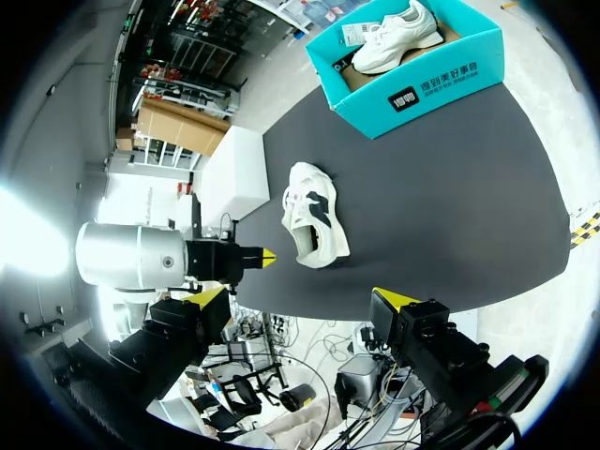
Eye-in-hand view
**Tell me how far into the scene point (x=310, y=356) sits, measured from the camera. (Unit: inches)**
~58.4 inches.

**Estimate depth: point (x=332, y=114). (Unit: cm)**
~51.2 centimeters.

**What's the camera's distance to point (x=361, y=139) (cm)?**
~44.5 centimeters.

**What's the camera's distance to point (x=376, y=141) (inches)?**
~16.4 inches.

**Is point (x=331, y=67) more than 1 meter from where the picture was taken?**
No.

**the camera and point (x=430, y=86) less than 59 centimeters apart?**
Yes.

